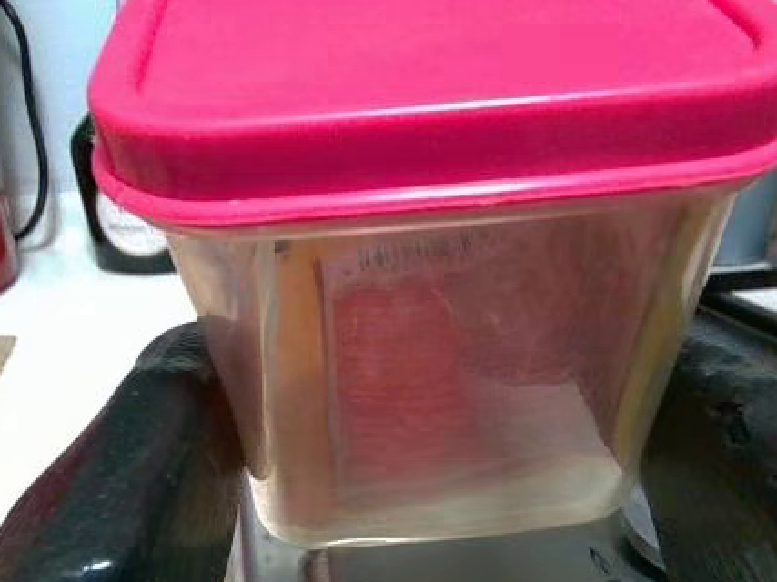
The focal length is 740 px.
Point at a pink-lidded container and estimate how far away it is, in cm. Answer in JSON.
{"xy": [441, 113], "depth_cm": 5.7}
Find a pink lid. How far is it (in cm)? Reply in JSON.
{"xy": [455, 31], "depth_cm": 7.0}
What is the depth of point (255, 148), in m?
0.057
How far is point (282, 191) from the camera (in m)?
0.059
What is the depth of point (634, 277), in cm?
7.0
